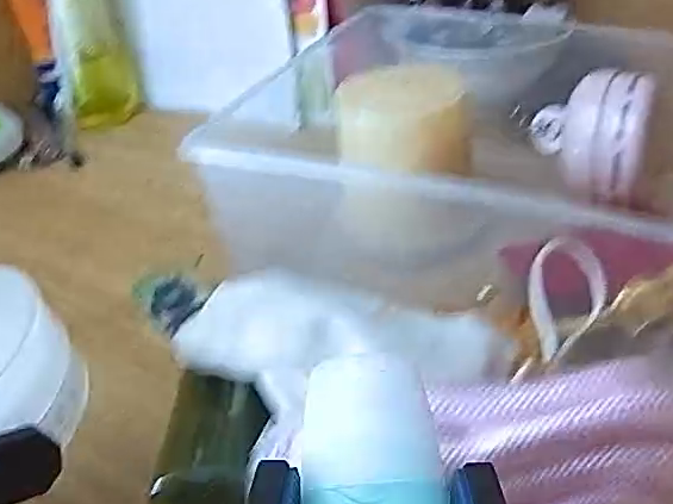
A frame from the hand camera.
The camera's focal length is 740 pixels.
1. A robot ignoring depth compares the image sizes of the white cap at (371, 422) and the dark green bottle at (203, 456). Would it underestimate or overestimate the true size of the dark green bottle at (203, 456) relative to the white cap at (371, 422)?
Underestimate.
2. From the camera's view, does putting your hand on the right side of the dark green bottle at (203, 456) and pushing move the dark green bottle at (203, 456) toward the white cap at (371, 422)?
No.
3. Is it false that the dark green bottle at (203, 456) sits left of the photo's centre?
No.
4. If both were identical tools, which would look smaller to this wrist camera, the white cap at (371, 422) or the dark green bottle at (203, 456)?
The dark green bottle.
